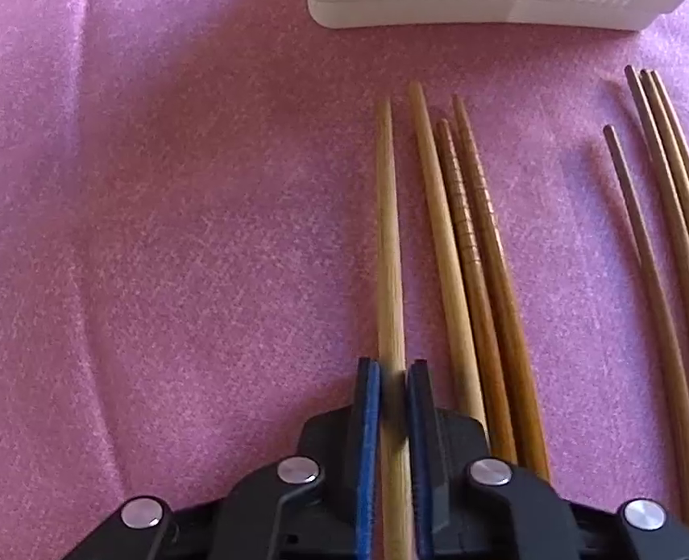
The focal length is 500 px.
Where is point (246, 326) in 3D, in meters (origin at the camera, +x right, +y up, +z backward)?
(-0.027, -0.013, -0.134)

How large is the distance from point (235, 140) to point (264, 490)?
10.1 centimetres

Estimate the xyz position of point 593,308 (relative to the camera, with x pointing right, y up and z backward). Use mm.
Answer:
(74, -9, -136)

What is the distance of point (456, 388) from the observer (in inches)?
5.14

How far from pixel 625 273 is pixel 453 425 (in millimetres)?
84

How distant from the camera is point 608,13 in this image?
0.447ft

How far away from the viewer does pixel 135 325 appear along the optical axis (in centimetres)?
13.4

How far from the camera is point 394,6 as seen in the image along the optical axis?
0.440ft

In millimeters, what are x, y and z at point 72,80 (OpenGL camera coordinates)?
(-97, 67, -145)

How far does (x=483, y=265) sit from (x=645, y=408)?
7.1 cm

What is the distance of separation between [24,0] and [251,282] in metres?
0.160

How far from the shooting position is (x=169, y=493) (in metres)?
0.128

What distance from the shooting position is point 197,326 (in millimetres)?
134

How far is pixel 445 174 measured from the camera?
0.140m

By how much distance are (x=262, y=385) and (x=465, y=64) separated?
11.6 cm

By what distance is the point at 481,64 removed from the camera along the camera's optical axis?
0.146m

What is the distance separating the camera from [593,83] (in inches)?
5.75

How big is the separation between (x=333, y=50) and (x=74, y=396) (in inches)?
5.26
